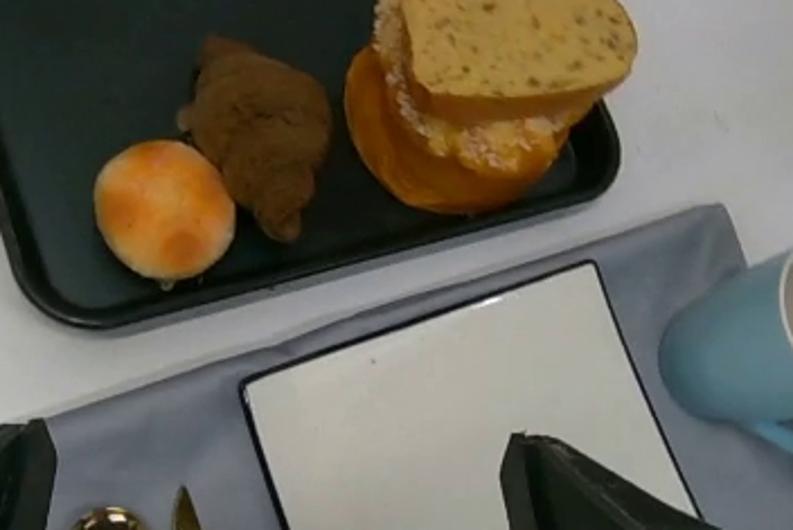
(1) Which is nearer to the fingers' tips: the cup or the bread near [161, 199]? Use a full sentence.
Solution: The hand is nearer to either the cup or the bread near [161, 199], and that one is the bread.
